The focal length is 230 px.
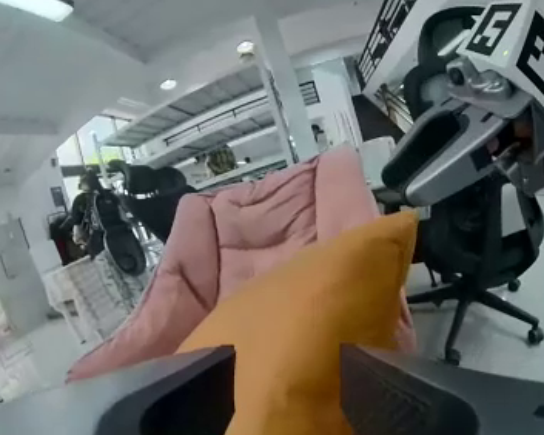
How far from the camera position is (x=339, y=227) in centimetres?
55.4

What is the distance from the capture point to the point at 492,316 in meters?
0.726

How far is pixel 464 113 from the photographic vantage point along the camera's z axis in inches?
6.12

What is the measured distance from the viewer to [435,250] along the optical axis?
635 mm

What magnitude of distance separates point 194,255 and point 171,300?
0.163 m

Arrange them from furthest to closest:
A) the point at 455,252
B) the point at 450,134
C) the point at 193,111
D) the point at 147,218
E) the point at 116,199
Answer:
1. the point at 193,111
2. the point at 116,199
3. the point at 147,218
4. the point at 455,252
5. the point at 450,134

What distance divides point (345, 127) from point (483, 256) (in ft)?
13.776

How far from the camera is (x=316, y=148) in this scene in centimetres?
237.5

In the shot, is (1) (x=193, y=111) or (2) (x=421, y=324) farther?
(1) (x=193, y=111)

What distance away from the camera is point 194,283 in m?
0.679

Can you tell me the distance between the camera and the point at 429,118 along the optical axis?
0.185 metres

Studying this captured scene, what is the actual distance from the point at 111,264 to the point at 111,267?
0.096 ft

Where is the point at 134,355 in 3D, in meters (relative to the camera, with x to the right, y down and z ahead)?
(-0.306, 0.297, 0.426)

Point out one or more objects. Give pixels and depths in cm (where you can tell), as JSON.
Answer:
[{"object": "pillow", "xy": [305, 329]}, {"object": "seat", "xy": [244, 229], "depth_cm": 73.5}]

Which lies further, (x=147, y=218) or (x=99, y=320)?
(x=99, y=320)

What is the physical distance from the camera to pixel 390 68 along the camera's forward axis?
4499mm

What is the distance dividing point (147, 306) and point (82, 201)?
6.013ft

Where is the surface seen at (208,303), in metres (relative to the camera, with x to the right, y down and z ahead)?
(-0.197, 0.261, 0.679)
